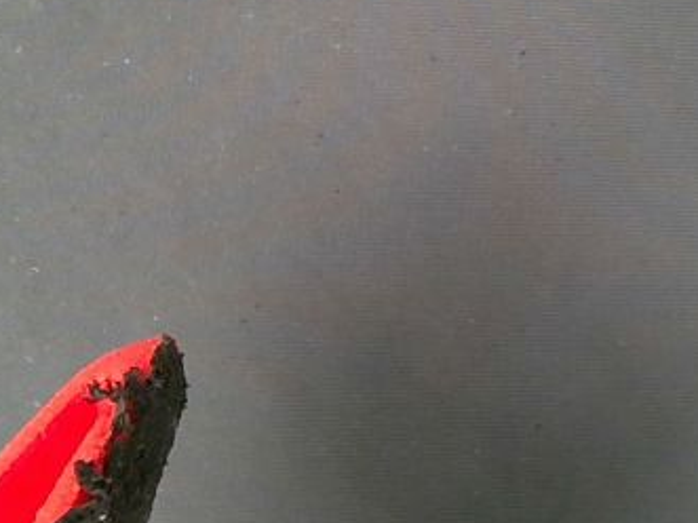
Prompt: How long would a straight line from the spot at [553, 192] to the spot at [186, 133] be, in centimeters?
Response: Approx. 8.9 centimeters

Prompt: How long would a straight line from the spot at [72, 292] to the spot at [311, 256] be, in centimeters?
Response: Approx. 5.5 centimeters

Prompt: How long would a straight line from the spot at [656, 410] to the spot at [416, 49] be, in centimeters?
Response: Approx. 10.8 centimeters

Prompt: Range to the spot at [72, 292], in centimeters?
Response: Approx. 19.7 centimeters

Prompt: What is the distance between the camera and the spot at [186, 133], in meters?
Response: Approx. 0.194 meters

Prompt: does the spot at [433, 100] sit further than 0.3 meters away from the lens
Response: Nope

